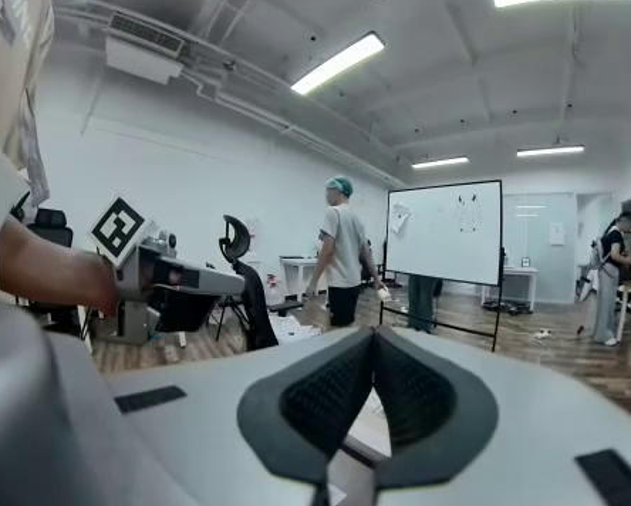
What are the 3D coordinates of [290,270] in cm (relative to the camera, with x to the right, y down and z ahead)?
(-42.5, 30.3, 376.5)

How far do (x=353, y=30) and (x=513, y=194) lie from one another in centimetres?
433.3

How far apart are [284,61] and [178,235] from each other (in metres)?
2.863

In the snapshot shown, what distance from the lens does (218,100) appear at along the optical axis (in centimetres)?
240.4

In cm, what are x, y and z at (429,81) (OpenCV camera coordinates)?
(163.1, -265.6, 233.6)

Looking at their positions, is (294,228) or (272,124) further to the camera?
(294,228)

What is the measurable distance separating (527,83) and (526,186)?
2.216m

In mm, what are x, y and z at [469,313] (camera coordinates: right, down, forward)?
(2465, 1099, 2923)

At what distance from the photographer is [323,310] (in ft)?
11.136

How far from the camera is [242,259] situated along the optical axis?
3.149 meters

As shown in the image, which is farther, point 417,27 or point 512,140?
point 512,140

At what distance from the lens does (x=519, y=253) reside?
310.4cm

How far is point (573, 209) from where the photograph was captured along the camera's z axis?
7.116 feet

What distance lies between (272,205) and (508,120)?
465.7 cm

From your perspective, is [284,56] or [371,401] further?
[284,56]

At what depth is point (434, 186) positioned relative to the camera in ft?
5.762

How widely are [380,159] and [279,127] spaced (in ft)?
8.939

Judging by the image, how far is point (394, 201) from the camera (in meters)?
2.141

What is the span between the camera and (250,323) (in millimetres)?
1196

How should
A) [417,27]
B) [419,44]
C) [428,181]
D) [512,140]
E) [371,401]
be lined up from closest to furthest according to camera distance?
[371,401] → [417,27] → [419,44] → [512,140] → [428,181]

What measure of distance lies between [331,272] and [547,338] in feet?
8.993

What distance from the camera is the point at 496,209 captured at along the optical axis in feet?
4.237

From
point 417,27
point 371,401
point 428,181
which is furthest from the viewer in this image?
point 428,181
